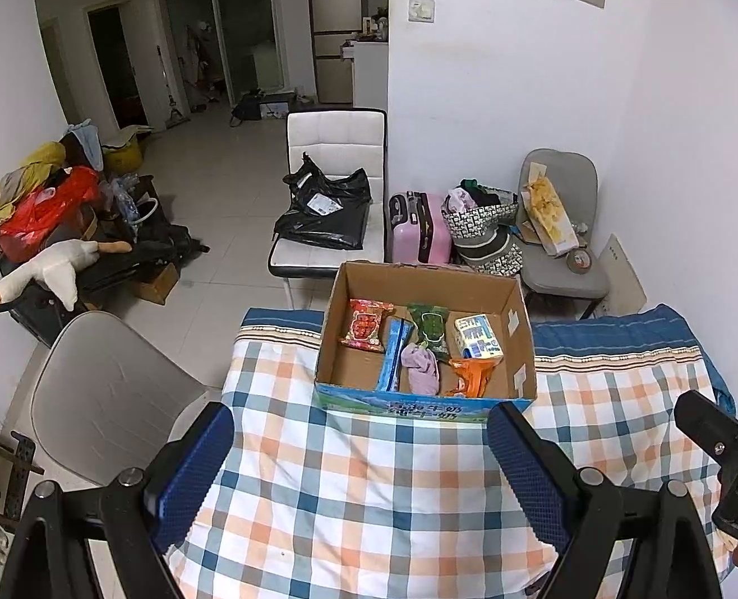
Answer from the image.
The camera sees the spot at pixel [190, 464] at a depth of 3.1 inches.
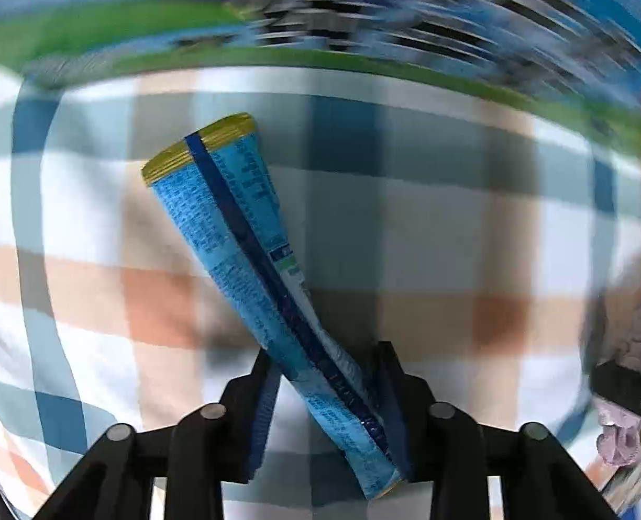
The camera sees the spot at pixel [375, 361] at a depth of 4.3 inches.
